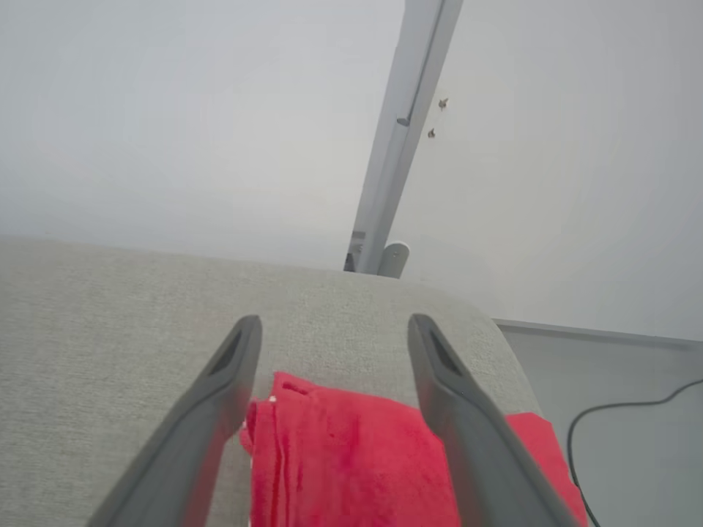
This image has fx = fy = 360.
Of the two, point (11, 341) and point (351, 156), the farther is point (351, 156).
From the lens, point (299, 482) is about 19.4 cm away.
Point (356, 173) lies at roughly 49.3 cm from the camera.
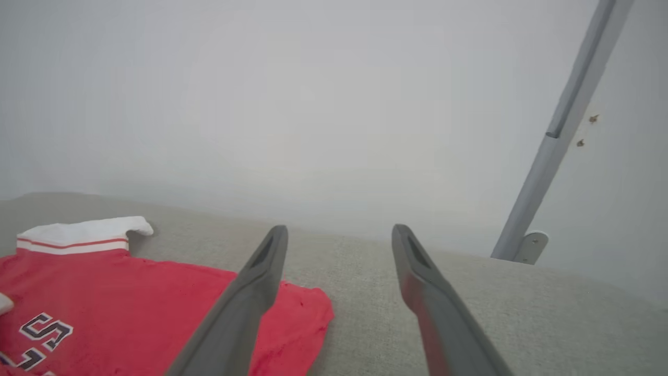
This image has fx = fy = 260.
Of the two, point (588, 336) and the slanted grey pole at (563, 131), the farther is the slanted grey pole at (563, 131).
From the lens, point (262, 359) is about 19.7 cm away.
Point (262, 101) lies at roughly 42.8 cm from the camera.
